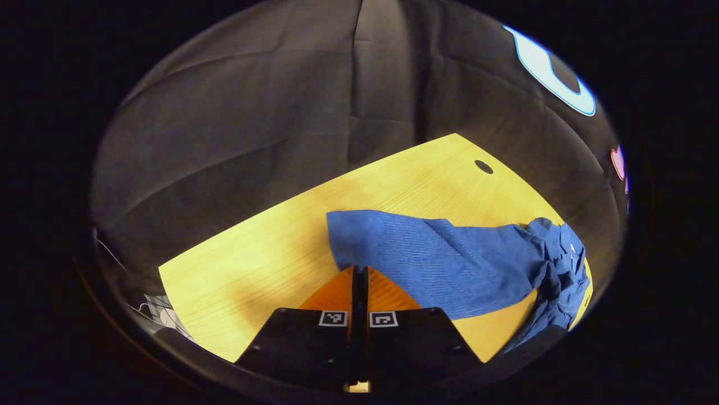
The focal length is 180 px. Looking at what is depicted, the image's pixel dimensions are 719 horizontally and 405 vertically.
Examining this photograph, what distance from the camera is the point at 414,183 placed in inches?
10.91

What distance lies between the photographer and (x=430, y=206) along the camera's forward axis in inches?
9.70

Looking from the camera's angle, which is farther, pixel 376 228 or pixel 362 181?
pixel 362 181

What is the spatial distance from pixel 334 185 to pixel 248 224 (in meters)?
0.132

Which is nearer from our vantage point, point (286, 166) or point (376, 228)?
point (376, 228)

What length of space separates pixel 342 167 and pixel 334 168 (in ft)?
0.096

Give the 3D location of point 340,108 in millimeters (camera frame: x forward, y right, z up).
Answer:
(493, -60, 337)

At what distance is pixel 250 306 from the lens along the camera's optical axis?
0.123m

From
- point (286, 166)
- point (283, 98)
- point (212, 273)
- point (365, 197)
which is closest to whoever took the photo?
point (212, 273)

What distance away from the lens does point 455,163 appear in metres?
0.344

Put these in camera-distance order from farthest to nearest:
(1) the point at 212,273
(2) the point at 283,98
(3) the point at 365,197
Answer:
(2) the point at 283,98 → (3) the point at 365,197 → (1) the point at 212,273

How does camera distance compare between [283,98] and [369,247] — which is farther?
[283,98]

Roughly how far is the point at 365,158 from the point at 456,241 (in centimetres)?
53.4

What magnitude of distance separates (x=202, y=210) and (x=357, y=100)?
0.696 metres

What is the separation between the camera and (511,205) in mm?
278

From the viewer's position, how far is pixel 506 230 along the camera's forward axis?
214 millimetres

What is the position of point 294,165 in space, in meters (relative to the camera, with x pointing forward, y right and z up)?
(0.592, -0.226, 0.148)

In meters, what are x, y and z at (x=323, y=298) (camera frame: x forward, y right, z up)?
(0.090, -0.021, -0.064)

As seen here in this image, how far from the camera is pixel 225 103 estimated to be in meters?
0.315

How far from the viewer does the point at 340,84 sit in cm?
43.1

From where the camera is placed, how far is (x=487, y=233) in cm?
20.8

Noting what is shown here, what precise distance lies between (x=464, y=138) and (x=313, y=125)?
481mm

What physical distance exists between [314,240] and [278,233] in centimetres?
4.2
